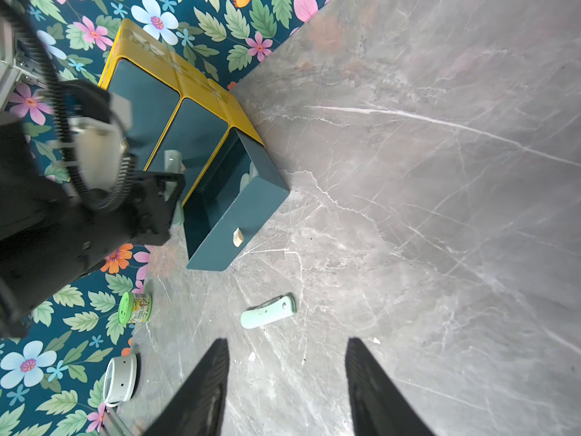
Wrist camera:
The point at column 381, row 193 is how far from the camera?
26.3 centimeters
Is the point at column 369, row 210 more than 10 centimeters from where the picture was taken?
yep
What's the z-distance of the point at column 314, row 278 from the camera?
29.2 centimeters
Which is closer: the point at column 530, row 36, the point at column 6, row 151?
the point at column 6, row 151
Tell me how much more distant the point at column 246, row 322 is than the point at column 552, row 420.
18.3 centimeters
Quick check: how far is the point at column 552, row 420 from the point at column 314, row 278?
19.2 centimeters
How long would a straight line from the point at column 6, row 151 to the point at column 381, row 193 be?
28.8 centimeters
